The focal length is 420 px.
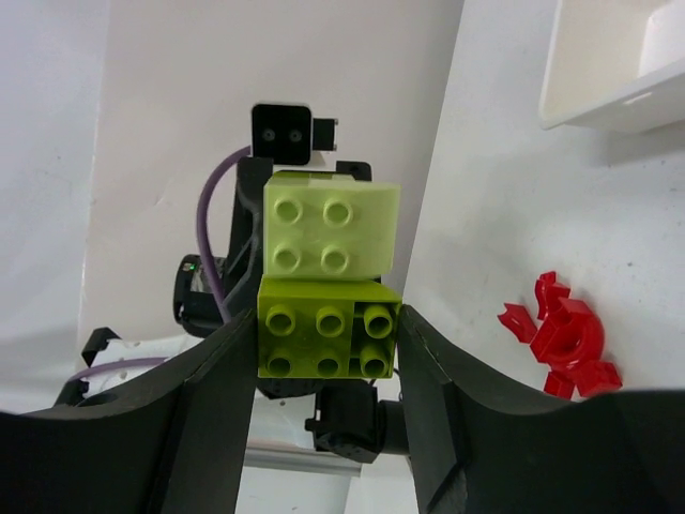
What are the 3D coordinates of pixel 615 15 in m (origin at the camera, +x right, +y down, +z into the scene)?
(0.175, -0.158, 0.270)

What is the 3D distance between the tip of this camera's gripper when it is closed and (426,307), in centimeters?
48.6

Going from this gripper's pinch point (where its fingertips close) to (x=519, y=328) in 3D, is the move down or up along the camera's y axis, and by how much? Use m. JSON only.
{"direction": "down", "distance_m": 0.038}

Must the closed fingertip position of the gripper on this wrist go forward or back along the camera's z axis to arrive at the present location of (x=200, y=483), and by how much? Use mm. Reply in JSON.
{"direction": "back", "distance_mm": 86}

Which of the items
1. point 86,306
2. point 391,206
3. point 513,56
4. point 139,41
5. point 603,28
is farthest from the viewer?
point 86,306

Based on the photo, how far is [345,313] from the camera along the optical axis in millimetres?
136

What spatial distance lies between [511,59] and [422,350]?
0.473 metres

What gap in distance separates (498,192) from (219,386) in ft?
1.403

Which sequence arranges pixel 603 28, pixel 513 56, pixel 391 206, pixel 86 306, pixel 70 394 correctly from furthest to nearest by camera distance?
pixel 86 306
pixel 513 56
pixel 70 394
pixel 603 28
pixel 391 206

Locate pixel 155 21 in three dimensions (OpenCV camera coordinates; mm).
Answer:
(-305, -384, 675)

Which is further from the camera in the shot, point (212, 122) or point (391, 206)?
point (212, 122)

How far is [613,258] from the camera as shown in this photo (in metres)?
0.274

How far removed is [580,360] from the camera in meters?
0.278

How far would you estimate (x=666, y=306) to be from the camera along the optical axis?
23.1 cm

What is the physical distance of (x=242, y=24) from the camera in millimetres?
692

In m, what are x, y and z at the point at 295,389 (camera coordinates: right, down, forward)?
(-0.043, 0.114, 0.372)

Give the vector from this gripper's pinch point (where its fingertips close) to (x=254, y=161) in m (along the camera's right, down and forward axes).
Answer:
(-0.053, -0.083, 0.122)

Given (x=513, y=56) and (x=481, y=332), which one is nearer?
(x=481, y=332)

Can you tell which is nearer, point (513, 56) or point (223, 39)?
point (513, 56)

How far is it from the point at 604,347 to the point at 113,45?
0.781 m

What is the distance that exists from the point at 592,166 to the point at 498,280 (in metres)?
0.147

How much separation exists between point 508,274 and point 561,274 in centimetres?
7.8

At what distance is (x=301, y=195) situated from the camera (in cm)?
13.5

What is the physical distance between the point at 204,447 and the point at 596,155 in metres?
0.334

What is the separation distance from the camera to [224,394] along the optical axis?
7.5 centimetres

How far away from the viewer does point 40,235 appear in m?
0.718

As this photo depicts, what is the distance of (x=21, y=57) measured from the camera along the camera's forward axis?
0.668m
